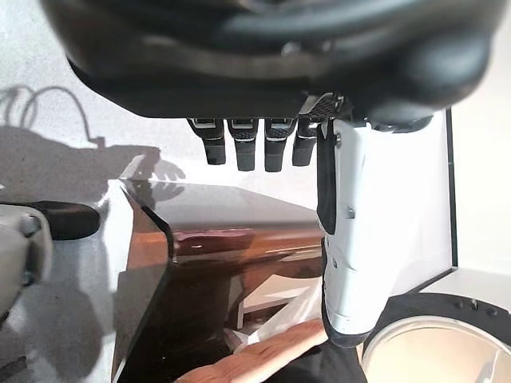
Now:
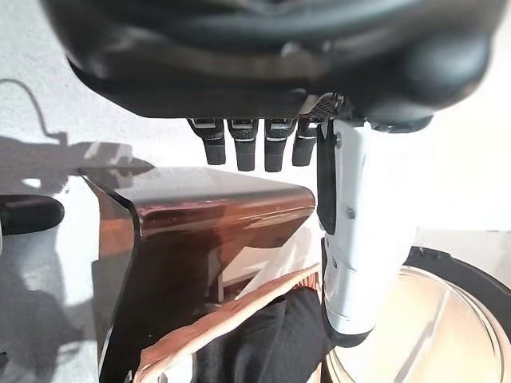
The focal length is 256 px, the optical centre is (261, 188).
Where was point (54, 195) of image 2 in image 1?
[93, 205]
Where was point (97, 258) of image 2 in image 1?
[124, 269]
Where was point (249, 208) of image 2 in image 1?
[286, 240]
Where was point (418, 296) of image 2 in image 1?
[468, 357]
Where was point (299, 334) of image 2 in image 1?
out of view
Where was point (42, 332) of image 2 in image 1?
[63, 341]
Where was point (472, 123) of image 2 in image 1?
out of view
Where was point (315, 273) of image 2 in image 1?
hidden
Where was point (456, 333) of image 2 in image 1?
out of view
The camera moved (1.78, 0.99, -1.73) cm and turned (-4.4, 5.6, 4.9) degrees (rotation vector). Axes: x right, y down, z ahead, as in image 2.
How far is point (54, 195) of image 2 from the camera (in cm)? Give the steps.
Match in image 1: (93, 205)
Lens distortion: small
With the camera's turn undone = (93, 205) rotated by (4.4, -5.6, -4.9) degrees = (57, 202)
Shift in y = 202 - 195 = 7 px, too small to triangulate
Estimated depth ~ 44.5 cm
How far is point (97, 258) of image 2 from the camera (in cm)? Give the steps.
Match in image 1: (124, 269)
Lens distortion: small
With the camera's turn undone = (124, 269) rotated by (4.4, -5.6, -4.9) degrees = (101, 265)
Shift in y = 265 - 258 = 7 px, too small to triangulate
Estimated depth ~ 48.6 cm
